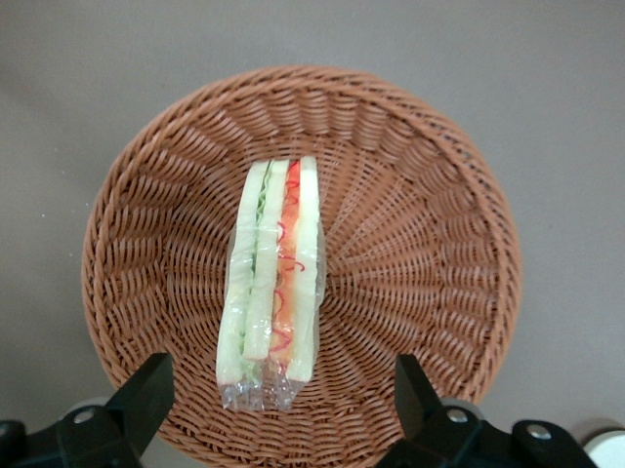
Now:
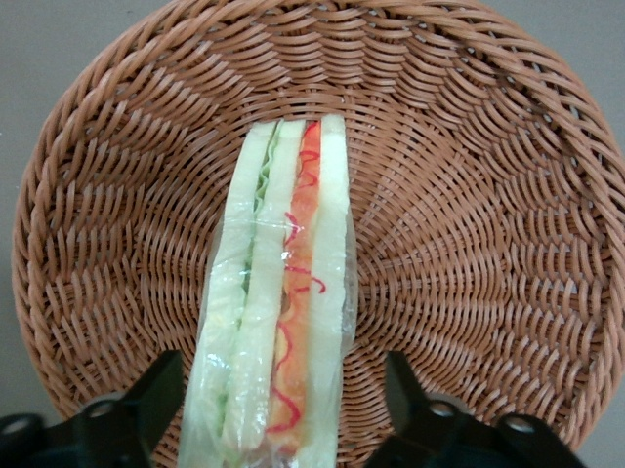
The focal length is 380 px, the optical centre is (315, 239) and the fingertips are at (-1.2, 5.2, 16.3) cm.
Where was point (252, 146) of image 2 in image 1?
[253, 178]
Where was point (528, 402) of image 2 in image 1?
[456, 358]
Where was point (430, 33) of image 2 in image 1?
[368, 105]
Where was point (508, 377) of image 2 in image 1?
[443, 343]
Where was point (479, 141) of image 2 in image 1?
[410, 172]
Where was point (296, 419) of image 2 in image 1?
[287, 343]
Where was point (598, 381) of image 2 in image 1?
[496, 335]
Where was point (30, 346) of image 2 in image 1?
[91, 325]
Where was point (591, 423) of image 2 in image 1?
[496, 365]
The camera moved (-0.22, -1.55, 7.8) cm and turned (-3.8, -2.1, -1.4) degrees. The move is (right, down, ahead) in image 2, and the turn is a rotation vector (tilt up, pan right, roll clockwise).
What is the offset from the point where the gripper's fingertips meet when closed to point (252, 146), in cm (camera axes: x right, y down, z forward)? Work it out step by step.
Same point in image 1: (253, 178)
Lens distortion: small
With the camera's turn undone = (253, 178) rotated by (3.8, 2.1, 1.4) degrees = (268, 151)
Shift in x = 268 - 252 = 16 px
Pixels from centre = 268 - 315 = -47 px
Depth = (focal length × move right - pixels from centre × move ahead) / shift = (380 × (-0.22) - (-47) × 7.8) / 16 = (-83.6 - (-366.6)) / 16 = 283 / 16 = 17.7 cm
Right of the camera = (x - centre x) × depth / focal length = (252 - 315) × 17.7 / 380 = -2.9 cm
Down from the camera = (y - centre y) × depth / focal length = (146 - 239) × 17.7 / 380 = -4.3 cm
Offset = (right, down, depth) - fingertips = (-2.9, -4.3, 17.7) - (-1.2, 5.2, 16.3) = (-1.7, -9.5, 1.4) cm
Would closing now pinch that exact spot? no
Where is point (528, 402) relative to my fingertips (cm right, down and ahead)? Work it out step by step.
Same point in image 1: (456, 358)
Lens distortion: small
With the camera's turn undone = (456, 358) rotated by (3.8, 2.1, 1.4) degrees = (467, 336)
Shift in y = 336 - 402 = -66 px
Pixels from centre = 336 - 239 = 97 px
Depth = (focal length × move down - pixels from centre × move ahead) / shift = (380 × (-1.55) - 97 × 7.8) / (-66) = (-589 - 756.6) / (-66) = -1345.6 / (-66) = 20.4 cm
Right of the camera ≈ 11.5 cm
Down from the camera ≈ 8.9 cm
Offset = (right, down, depth) - fingertips = (11.5, 8.9, 20.4) - (-1.2, 5.2, 16.3) = (12.7, 3.7, 4.1) cm
Would closing now pinch that exact spot? no
